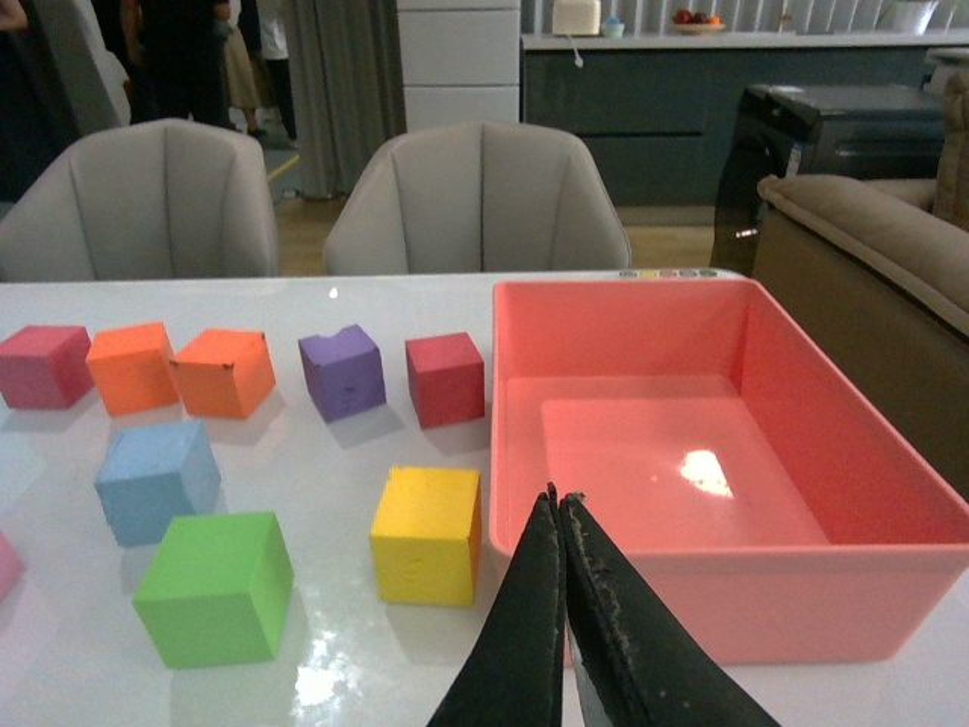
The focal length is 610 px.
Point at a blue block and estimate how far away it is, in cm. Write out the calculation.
Location: (159, 476)
Endpoints: (101, 499), (214, 461)
Span in the image = √((214 − 101)² + (499 − 461)²) = 119 px
Actual span ≈ 8.0 cm
Depth = focal length × actual span / span in the image = 610 × 8.0 / 119 = 41.0 cm
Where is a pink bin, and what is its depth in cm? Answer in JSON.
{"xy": [795, 533], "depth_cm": 42.6}
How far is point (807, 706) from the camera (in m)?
0.327
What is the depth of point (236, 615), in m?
0.331
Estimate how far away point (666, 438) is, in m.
0.525
